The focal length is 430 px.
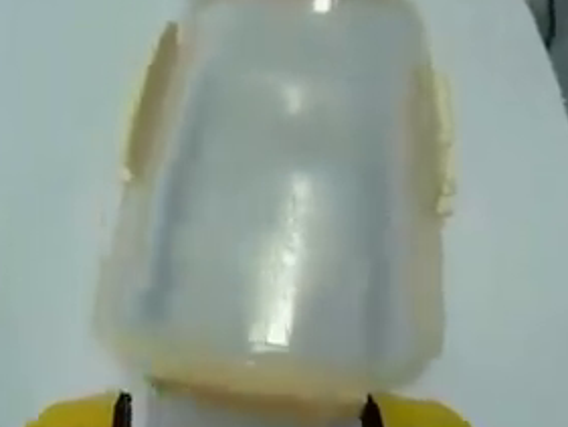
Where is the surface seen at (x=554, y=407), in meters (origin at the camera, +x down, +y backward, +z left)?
(0.105, -0.179, -0.148)

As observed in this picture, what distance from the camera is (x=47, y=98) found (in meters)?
0.237

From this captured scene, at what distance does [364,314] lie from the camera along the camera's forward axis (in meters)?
0.197

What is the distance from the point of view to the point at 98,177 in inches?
8.57

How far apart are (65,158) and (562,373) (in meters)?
0.305

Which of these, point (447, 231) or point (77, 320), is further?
point (447, 231)

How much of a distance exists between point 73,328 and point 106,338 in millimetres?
18

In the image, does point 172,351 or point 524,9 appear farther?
point 524,9

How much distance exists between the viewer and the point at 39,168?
0.218 meters

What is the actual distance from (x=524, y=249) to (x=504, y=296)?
0.102ft

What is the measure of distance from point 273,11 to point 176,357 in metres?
0.227

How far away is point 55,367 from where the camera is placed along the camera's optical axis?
0.177 meters

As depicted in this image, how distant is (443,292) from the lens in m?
0.203

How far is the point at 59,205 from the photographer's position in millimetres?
210

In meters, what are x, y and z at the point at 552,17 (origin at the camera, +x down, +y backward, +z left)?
(-0.174, -0.307, -0.252)

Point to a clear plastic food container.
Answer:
(284, 195)

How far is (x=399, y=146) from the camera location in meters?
0.234

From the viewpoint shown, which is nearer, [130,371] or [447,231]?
[130,371]
